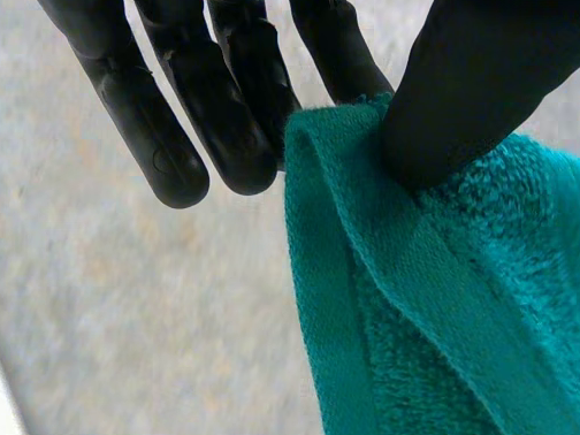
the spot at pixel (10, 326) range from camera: 0.685m
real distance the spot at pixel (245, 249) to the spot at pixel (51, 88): 0.395m
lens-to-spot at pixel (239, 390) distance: 0.717m
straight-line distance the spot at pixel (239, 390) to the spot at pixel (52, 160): 0.461m
